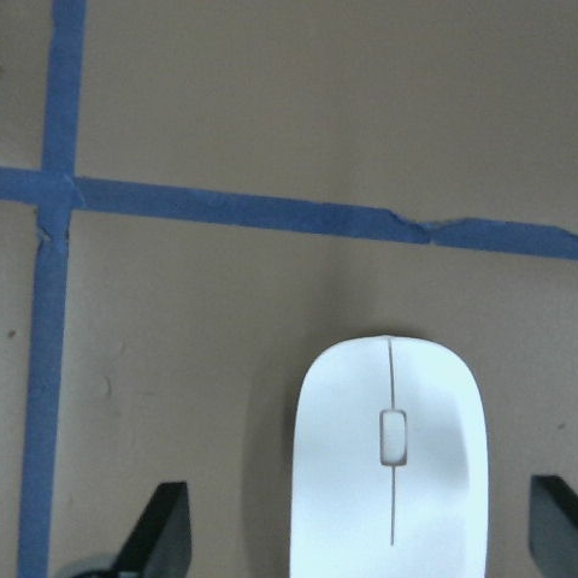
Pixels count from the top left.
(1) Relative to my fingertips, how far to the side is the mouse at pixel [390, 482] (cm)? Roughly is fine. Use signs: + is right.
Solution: 1
